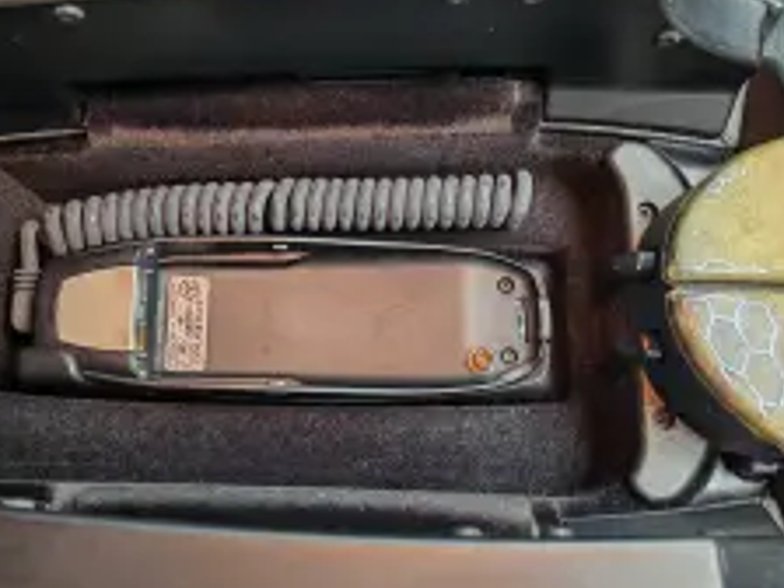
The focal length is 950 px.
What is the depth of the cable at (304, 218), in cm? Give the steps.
Endpoints: (13, 281), (528, 171)
Physical span ≈ 19.6 cm
Apparent span = √((528 − 13)² + (281 − 171)²) = 527 px
Distance from the camera = focal length × physical span ÷ apparent span = 950 × 19.6 ÷ 527 = 35.3 cm
